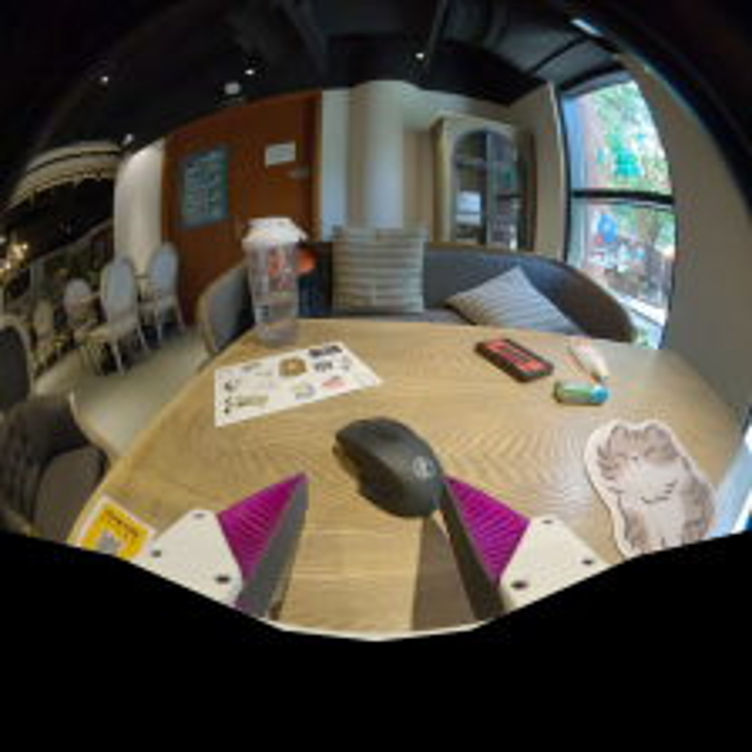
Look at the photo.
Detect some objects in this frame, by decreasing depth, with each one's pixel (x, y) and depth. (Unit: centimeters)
- white chair: [162, 266]; 231.2 cm
- wooden glass cabinet: [485, 169]; 176.9 cm
- striped pillow: [374, 270]; 128.9 cm
- striped pillow: [511, 300]; 118.2 cm
- gray sofa: [226, 303]; 113.3 cm
- white small tube: [585, 350]; 44.5 cm
- black and red box: [511, 357]; 42.7 cm
- clear plastic cup: [270, 243]; 40.3 cm
- white sticker sheet: [263, 387]; 38.5 cm
- green battery: [589, 394]; 33.0 cm
- black computer mouse: [401, 471]; 21.5 cm

